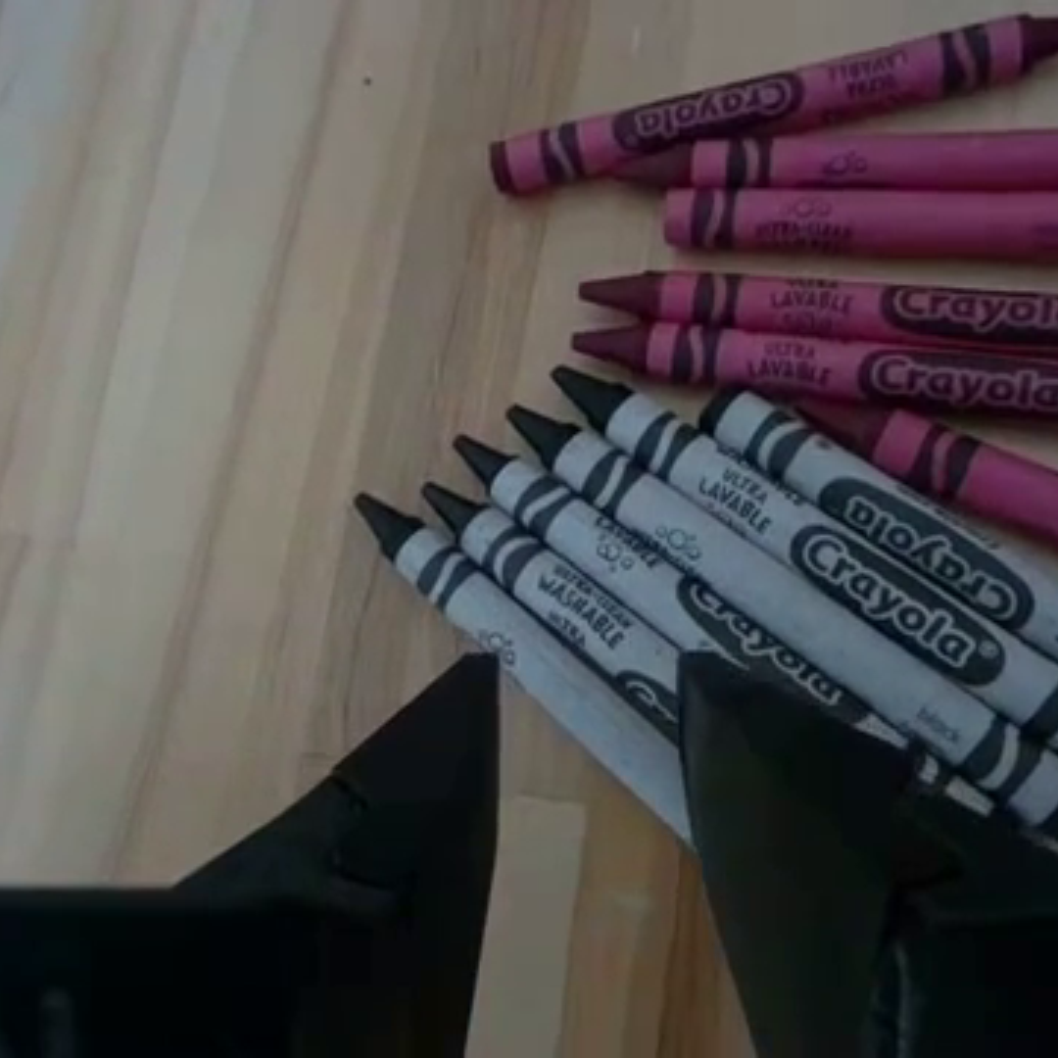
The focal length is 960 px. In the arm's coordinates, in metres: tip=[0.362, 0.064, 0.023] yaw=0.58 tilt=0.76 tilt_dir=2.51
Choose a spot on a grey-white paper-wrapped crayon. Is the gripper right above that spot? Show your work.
Grey-white paper-wrapped crayon: pixel (1021, 774)
Spot straight below the gripper: (639, 725)
Error right in the picture ≈ 0.044 m
Error up in the picture ≈ -0.007 m
Picture right, in the arm's axes = (cos(yaw), sin(yaw)) = (cos(0.58), sin(0.58)) = (0.836, 0.548)
Picture up, in the arm's axes = (-sin(yaw), cos(yaw)) = (-0.548, 0.836)
Move = error right * picture right + error up * picture up = 0.044 * (0.836, 0.548) + (-0.007) * (-0.548, 0.836) = (0.041, 0.018) m
Target = tip + move = (0.362, 0.064) + (0.041, 0.018) = (0.403, 0.082) m
Length of the move = sqrt(0.041^2 + 0.018^2) = 0.045 m
Lined up (within 0.02 m)? 0.045 >= 0.02, so no
